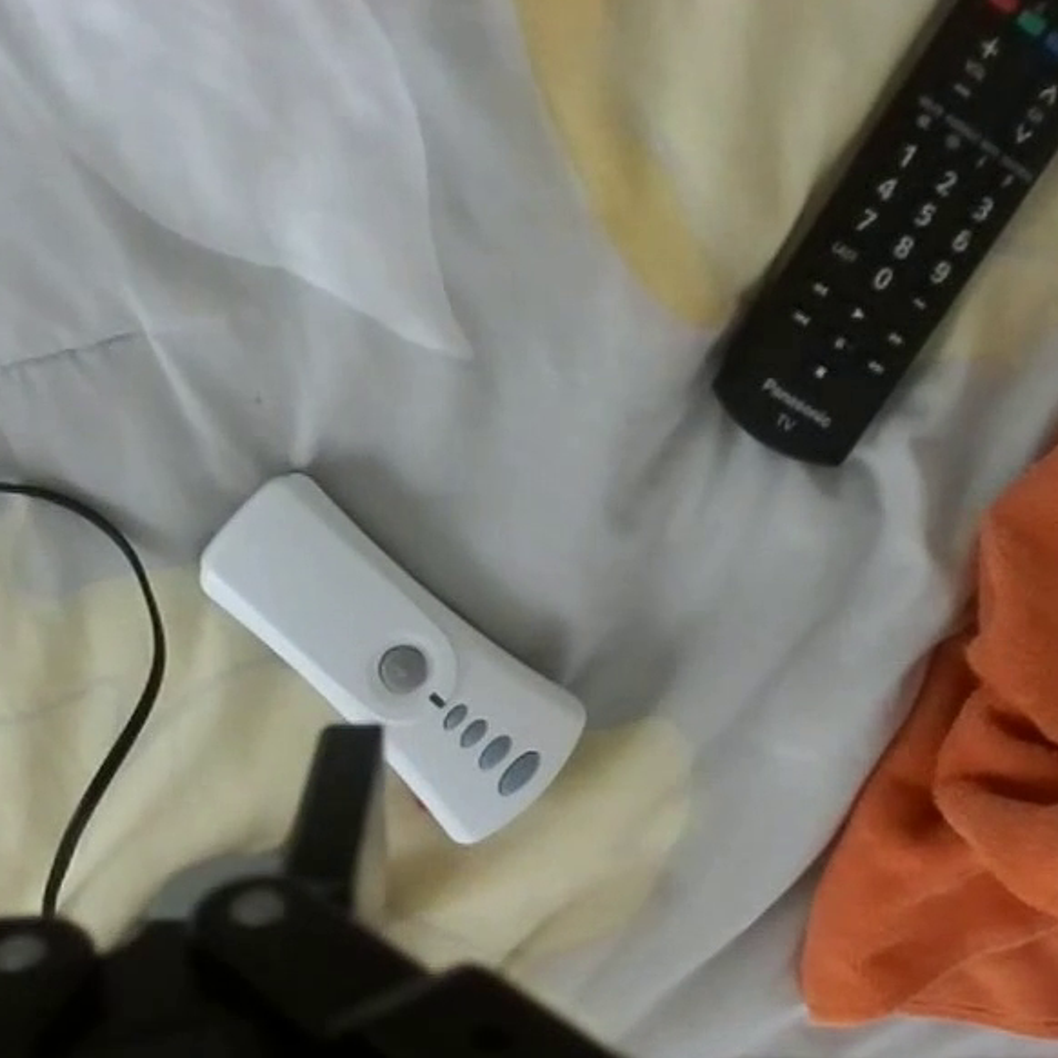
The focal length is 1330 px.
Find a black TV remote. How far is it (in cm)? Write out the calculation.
Position in the image: (1033, 31)
Edge pixels: (867, 135), (1002, 227)
Size in the image = sqrt((1002 - 867)^2 + (227 - 135)^2) = 163 px
True size: about 4.9 cm
Depth = focal length * true size / size in the image = 1330 * 4.9 / 163 = 40.0 cm
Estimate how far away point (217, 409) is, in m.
0.41
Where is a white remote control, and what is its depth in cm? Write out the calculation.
Position in the image: (411, 673)
Edge pixels: (248, 503), (538, 793)
Size in the image = sqrt((538 - 248)^2 + (793 - 503)^2) = 410 px
True size: about 12.9 cm
Depth = focal length * true size / size in the image = 1330 * 12.9 / 410 = 41.8 cm
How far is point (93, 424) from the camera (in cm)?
40.5
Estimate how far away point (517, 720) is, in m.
0.42
